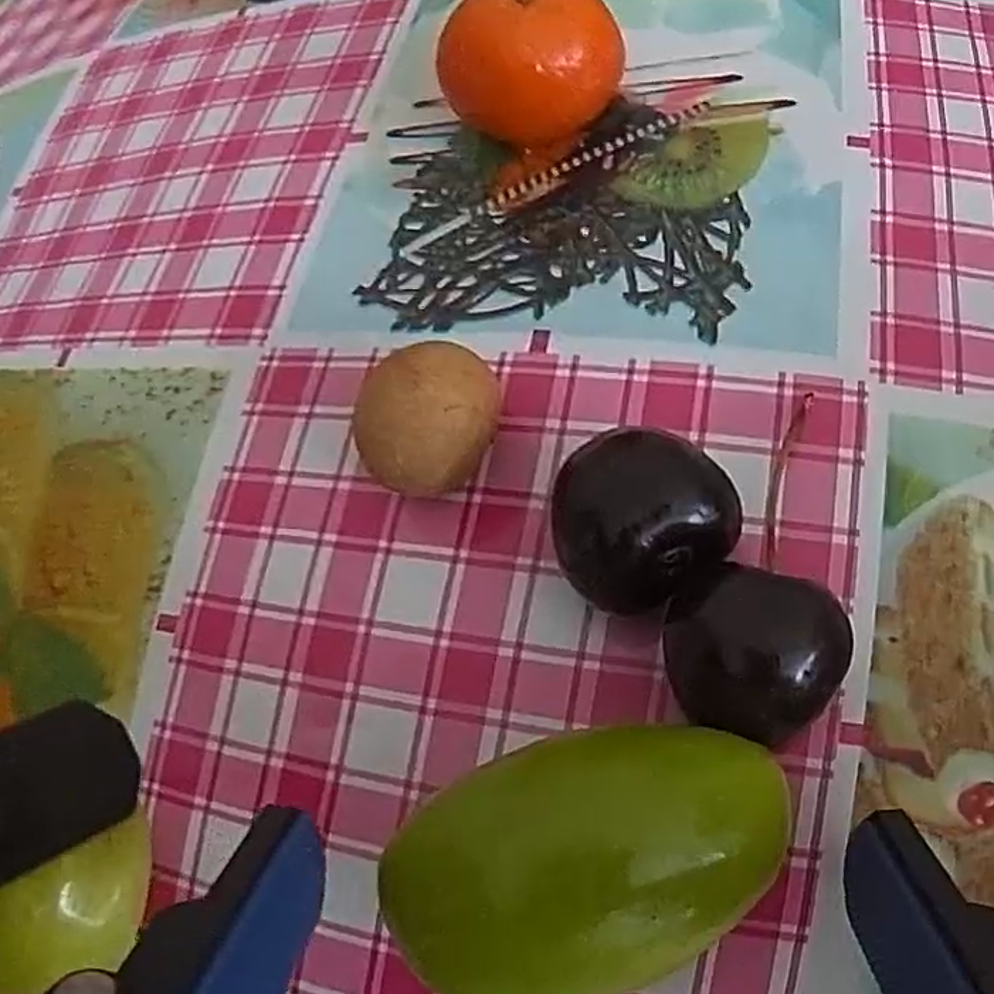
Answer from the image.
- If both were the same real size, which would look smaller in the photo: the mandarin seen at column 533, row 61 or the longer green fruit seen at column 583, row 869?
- the mandarin
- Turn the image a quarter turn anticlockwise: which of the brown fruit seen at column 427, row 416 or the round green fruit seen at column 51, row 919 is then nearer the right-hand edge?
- the round green fruit
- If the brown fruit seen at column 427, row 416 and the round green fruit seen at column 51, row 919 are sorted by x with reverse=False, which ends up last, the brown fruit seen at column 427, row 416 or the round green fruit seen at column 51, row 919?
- the brown fruit
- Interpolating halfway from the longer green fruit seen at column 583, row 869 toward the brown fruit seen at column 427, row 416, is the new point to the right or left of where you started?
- left
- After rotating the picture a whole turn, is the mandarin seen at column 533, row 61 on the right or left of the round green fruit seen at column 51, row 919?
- right
